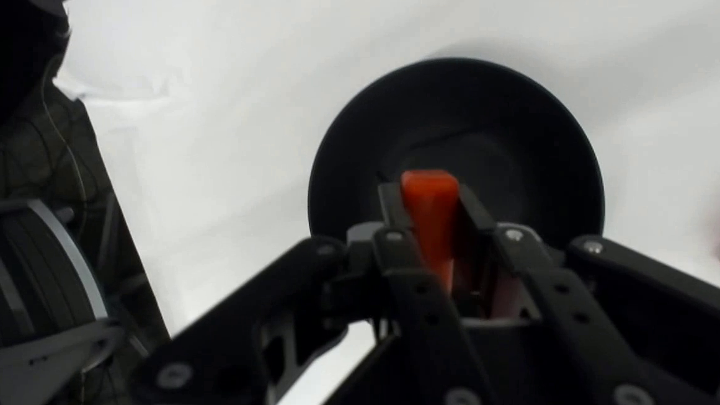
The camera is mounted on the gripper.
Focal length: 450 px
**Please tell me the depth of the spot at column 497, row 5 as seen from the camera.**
Roughly 34.1 centimeters.

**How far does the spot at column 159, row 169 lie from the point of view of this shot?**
Roughly 47.3 centimeters.

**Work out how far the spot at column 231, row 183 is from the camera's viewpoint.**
Roughly 43.8 centimeters.

